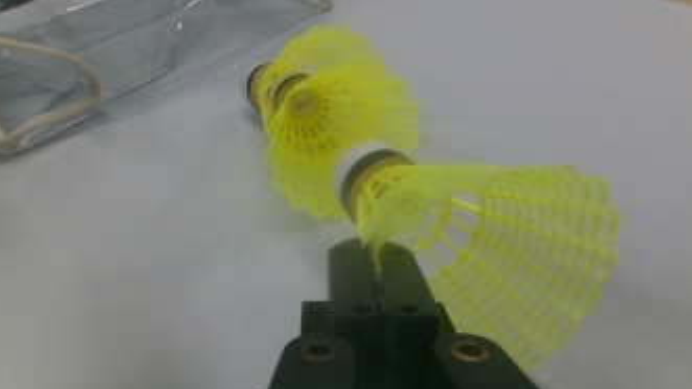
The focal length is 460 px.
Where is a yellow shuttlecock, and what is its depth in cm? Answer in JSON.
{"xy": [506, 229], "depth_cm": 15.4}
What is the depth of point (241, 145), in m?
0.240
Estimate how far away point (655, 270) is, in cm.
16.0
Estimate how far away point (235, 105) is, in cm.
26.6
